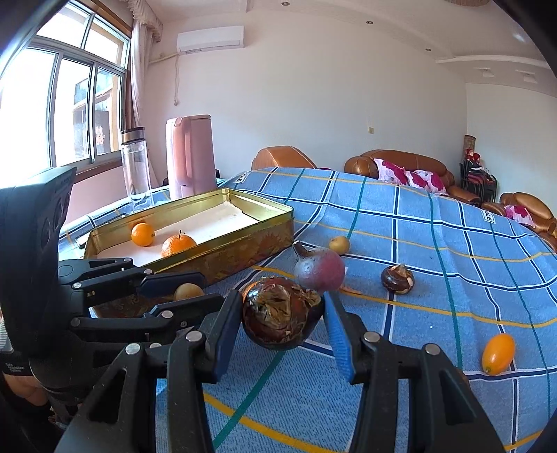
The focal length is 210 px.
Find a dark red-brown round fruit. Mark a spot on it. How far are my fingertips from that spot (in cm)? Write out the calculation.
Where the fingertips would meet: at (282, 298), depth ~ 12.9 cm
Dark red-brown round fruit: at (281, 313), depth ~ 10.1 cm
Forward = object depth - fingertip depth = 10.1 - 12.9 = -2.8 cm
Right of the fingertips ~ -0.1 cm
Down from the fingertips ~ 0.0 cm
Straight-line distance = sqrt(forward**2 + right**2 + down**2) = sqrt((-2.8)**2 + (-0.1)**2 + 0.0**2) = 2.8 cm
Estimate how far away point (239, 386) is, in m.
0.12
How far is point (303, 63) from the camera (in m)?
1.96
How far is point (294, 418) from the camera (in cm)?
10.0
